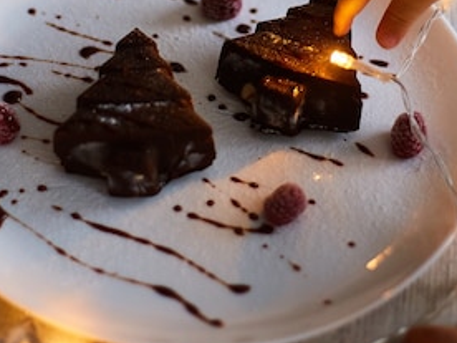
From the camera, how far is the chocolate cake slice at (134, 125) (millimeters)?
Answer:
Its depth is about 775 millimeters.
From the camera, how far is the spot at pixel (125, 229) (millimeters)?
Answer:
Its depth is about 768 millimeters.
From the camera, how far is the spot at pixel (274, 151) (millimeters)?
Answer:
Its depth is about 803 millimeters.
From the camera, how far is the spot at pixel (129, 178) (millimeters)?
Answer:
Its depth is about 771 millimeters.
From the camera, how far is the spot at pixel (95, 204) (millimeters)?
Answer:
Its depth is about 775 millimeters.
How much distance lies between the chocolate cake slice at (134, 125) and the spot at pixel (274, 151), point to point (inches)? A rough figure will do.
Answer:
About 3 inches apart.
